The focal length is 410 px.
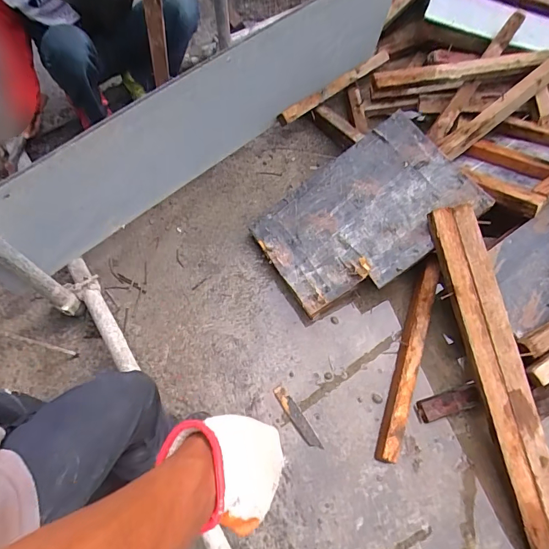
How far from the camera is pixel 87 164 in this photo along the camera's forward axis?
35.42 inches

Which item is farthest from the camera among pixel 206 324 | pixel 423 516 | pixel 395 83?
pixel 395 83

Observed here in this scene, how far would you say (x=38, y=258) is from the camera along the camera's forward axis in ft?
3.459

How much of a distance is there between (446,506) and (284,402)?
18.91 inches

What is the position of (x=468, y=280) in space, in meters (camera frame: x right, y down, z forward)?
(0.489, 0.015, 1.039)

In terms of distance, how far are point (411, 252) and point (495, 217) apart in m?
0.239

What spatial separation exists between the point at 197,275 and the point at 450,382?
2.649ft

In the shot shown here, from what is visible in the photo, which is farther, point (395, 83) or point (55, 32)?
point (395, 83)

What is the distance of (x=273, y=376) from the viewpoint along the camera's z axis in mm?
1170

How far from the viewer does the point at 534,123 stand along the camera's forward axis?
1.263m

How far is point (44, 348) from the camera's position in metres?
1.183

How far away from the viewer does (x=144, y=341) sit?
1.212 meters

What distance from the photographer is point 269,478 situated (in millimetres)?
379

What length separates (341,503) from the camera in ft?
3.443

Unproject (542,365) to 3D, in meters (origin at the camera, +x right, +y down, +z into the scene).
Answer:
(0.651, 0.221, 1.000)

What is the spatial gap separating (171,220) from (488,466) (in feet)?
3.841

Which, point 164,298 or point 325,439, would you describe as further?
point 164,298

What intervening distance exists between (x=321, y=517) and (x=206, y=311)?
63.4 cm

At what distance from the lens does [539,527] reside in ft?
3.154

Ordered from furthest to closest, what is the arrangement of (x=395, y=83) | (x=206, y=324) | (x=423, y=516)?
1. (x=395, y=83)
2. (x=206, y=324)
3. (x=423, y=516)

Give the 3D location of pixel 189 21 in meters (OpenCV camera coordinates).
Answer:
(-0.245, -0.731, 1.190)

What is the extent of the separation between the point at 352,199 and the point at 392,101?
1.383ft

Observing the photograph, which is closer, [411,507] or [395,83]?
[411,507]
